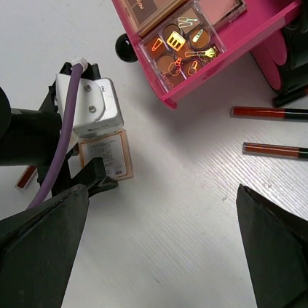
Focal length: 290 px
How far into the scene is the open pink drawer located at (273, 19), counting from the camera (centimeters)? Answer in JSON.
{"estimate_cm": 22.1}
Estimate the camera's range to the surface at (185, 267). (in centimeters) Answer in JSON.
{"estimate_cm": 33.9}
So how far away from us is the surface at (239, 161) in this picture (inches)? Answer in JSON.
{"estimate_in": 13.9}
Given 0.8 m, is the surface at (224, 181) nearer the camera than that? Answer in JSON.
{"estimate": true}
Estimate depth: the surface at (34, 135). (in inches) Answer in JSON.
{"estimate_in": 10.8}
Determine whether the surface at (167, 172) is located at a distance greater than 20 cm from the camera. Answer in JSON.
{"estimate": true}
